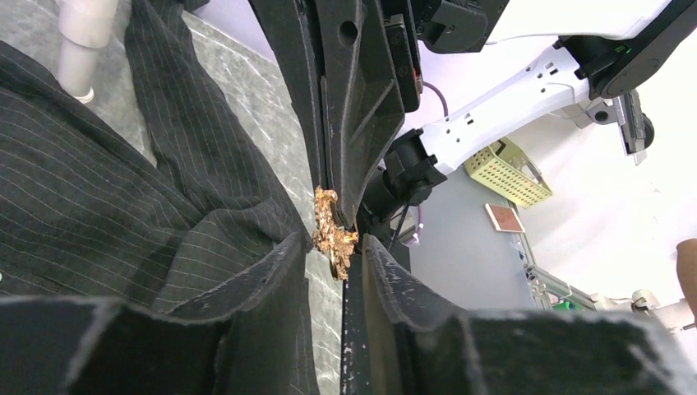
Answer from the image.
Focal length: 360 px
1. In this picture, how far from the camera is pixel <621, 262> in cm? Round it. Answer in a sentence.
The distance from the camera to pixel <621, 262> is 149 cm.
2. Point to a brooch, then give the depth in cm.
<331, 229>, 14 cm
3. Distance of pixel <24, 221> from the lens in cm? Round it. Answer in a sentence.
Measured from the camera, pixel <24, 221> is 27 cm away.
